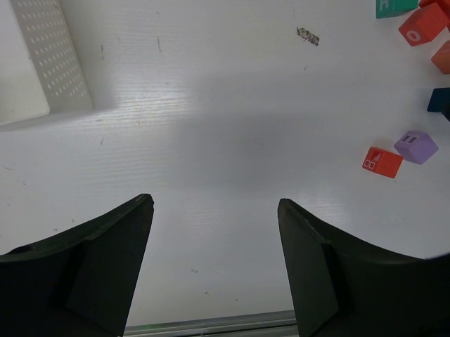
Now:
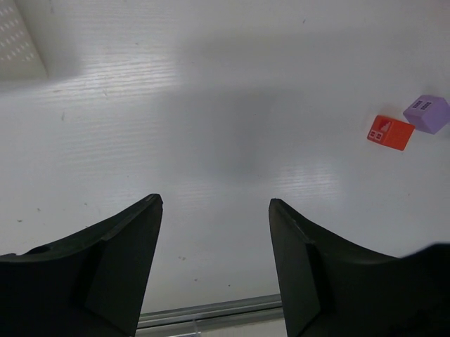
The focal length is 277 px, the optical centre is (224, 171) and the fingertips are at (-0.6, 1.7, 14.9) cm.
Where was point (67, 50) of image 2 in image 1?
[111, 88]
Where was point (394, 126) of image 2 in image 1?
[384, 157]
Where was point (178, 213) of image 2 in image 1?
[191, 229]
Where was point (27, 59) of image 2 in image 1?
[81, 95]
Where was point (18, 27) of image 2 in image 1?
[77, 71]
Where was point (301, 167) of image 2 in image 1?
[303, 191]
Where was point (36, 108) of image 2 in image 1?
[81, 134]
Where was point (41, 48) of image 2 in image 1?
[91, 87]
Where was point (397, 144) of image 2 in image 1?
[388, 172]
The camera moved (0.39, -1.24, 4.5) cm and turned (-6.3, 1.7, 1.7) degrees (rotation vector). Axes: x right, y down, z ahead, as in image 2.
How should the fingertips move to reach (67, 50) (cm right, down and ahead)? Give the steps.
Match in image 1: (111, 88)
Lens distortion: small, but the shift is too small to rely on once the turn is undone
Depth ≈ 25.6 cm
Right of the camera ≈ -14.8 cm
Down from the camera ≈ -11.3 cm
Offset = (right, down, depth) - fingertips = (-14.8, -11.3, 25.6) - (-0.6, 1.7, 14.9) = (-14.2, -13.0, 10.7) cm
Would closing now pinch that exact spot? no
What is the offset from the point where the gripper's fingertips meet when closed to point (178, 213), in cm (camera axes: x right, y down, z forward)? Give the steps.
Match in image 1: (191, 229)
Lens distortion: small
Corrected for the turn = (191, 229) rotated by (6.3, -1.7, -1.7) degrees = (185, 199)
Parallax in y = 199 - 213 = -14 px
Pixels from centre = 199 - 171 = 28 px
Depth = (focal length · move down - pixels from centre · move ahead) / parallax = (277 · (-1.24) - 28 · 4.5) / (-14) = (-343.48 - 126) / (-14) = -469.48 / (-14) = 33.5 cm
Right of the camera = (x - centre x) · depth / focal length = (178 - 224) · 33.5 / 277 = -5.6 cm
Down from the camera = (y - centre y) · depth / focal length = (213 - 171) · 33.5 / 277 = 5.1 cm
Offset = (right, down, depth) - fingertips = (-5.6, 5.1, 33.5) - (-0.6, 1.7, 14.9) = (-5.0, 3.4, 18.6) cm
Would closing now pinch that exact spot? no
